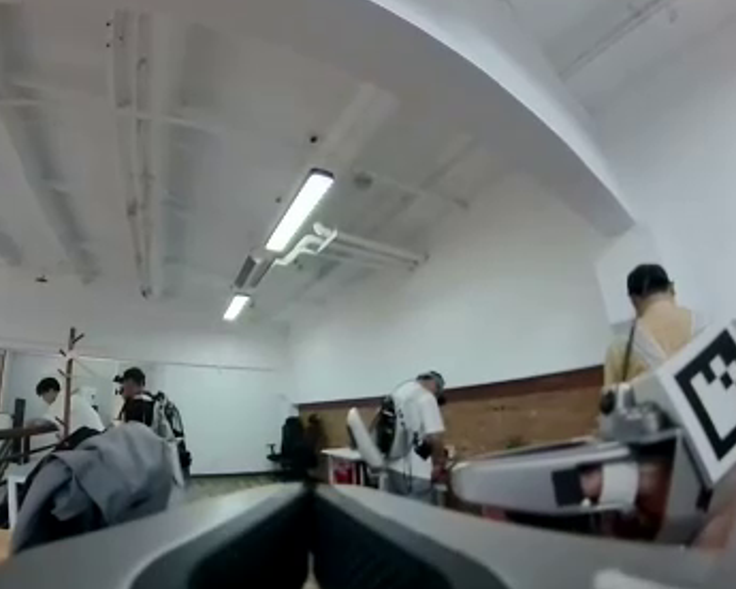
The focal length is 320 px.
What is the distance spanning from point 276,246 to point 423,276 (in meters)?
1.59

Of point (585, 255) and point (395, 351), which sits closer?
point (585, 255)

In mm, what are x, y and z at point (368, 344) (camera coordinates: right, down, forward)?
(9, 648, 4165)

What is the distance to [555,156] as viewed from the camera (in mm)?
1240

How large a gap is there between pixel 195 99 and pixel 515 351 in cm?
320.6

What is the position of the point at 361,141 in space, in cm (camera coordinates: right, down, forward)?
(-2.2, -120.0, 245.0)

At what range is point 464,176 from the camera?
2895 millimetres

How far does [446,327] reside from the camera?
3.19 m

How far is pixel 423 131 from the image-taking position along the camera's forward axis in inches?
99.81

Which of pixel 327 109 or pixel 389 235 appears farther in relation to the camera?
pixel 389 235

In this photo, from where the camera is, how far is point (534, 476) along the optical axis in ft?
0.54

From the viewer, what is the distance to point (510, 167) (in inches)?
108.44

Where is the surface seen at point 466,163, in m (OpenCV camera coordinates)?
(0.872, -1.140, 2.761)

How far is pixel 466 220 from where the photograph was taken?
3.14 meters

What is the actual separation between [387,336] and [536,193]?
2218mm

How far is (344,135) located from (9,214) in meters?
4.49

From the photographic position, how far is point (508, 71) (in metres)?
1.11

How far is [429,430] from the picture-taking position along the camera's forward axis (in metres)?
1.93

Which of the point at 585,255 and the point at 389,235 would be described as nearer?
the point at 585,255

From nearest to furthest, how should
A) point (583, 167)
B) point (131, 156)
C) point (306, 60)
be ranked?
1. point (583, 167)
2. point (306, 60)
3. point (131, 156)

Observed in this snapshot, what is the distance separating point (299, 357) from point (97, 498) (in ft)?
18.55

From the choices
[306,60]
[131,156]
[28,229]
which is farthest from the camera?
[28,229]

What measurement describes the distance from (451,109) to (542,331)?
6.383 ft
